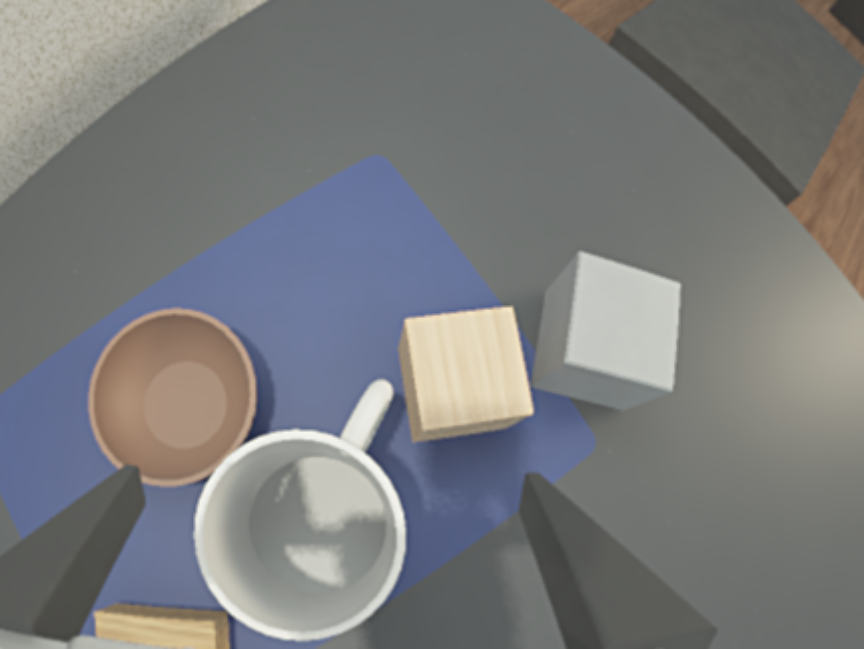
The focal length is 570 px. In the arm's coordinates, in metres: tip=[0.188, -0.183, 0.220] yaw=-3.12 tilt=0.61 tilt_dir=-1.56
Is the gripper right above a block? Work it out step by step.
Block: pixel (164, 628)
Where the gripper would land if it went straight down: (345, 496)
Error right in the image ≈ -0.093 m
Error up in the image ≈ -0.073 m
Image right, in the arm's axes = (cos(yaw), sin(yaw)) = (cos(-3.12), sin(-3.12)) = (-1.000, -0.022)
Image up, in the arm's axes = (-sin(yaw), cos(yaw)) = (0.022, -1.000)
Move = error right · image right + error up · image up = -0.093 · (-1.000, -0.022) + (-0.073) · (0.022, -1.000) = (0.091, 0.075) m
Target = tip + move = (0.188, -0.183) + (0.091, 0.075) = (0.279, -0.108) m
Length of the move = √(0.091² + 0.075²) = 0.118 m
Lined up (within 0.02 m)? 0.118 ≥ 0.02, so no
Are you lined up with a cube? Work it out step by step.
Cube: pixel (463, 374)
Where the gripper would land if it went straight down: (345, 496)
Error right in the image ≈ 0.056 m
Error up in the image ≈ 0.058 m
Image right, in the arm's axes = (cos(yaw), sin(yaw)) = (cos(-3.12), sin(-3.12)) = (-1.000, -0.022)
Image up, in the arm's axes = (-sin(yaw), cos(yaw)) = (0.022, -1.000)
Move = error right · image right + error up · image up = 0.056 · (-1.000, -0.022) + 0.058 · (0.022, -1.000) = (-0.055, -0.059) m
Target = tip + move = (0.188, -0.183) + (-0.055, -0.059) = (0.133, -0.242) m
Length of the move = √((-0.055)² + (-0.059)²) = 0.081 m
Lined up (within 0.02 m)? 0.081 ≥ 0.02, so no
